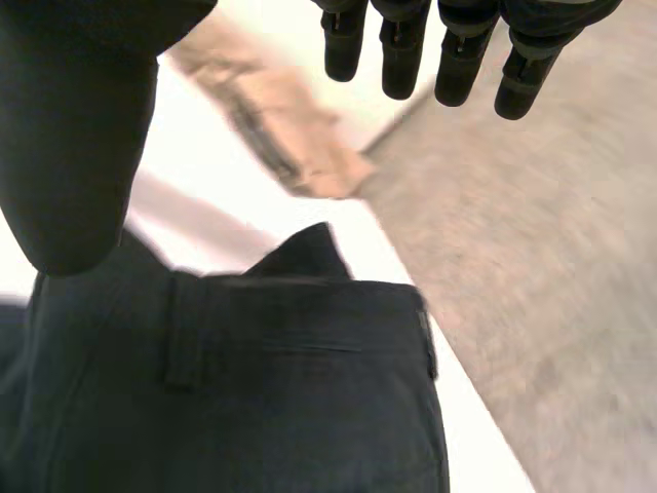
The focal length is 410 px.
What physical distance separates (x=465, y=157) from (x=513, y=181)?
114 mm

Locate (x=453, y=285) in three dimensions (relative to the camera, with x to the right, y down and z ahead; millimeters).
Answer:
(228, 75, 720)

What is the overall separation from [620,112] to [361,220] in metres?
0.457

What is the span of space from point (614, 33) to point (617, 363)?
0.533 m

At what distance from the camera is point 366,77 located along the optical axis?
84.6 centimetres

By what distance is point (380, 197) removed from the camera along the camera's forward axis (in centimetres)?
89.4

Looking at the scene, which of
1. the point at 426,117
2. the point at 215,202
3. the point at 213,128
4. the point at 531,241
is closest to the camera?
the point at 215,202

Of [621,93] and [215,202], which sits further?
[621,93]

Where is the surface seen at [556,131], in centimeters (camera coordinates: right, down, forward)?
(39.3, -18.8, 68.0)

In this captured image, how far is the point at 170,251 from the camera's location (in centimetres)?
33.3

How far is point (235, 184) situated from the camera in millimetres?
487

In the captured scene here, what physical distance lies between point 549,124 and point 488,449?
0.531 meters

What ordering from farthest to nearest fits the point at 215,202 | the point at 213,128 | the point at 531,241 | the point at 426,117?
the point at 426,117 > the point at 531,241 > the point at 213,128 > the point at 215,202

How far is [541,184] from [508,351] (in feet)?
0.921

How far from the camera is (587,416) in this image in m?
0.537

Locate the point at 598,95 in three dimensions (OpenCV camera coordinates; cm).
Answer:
(44.7, -24.2, 65.3)

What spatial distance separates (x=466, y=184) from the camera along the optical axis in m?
0.764

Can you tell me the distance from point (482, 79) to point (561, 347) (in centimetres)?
53.4

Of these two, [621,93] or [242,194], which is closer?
[242,194]

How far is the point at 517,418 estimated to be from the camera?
23.23 inches

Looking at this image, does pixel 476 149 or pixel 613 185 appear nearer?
pixel 613 185

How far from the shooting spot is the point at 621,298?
1.809 feet

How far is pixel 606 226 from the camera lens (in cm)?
59.0
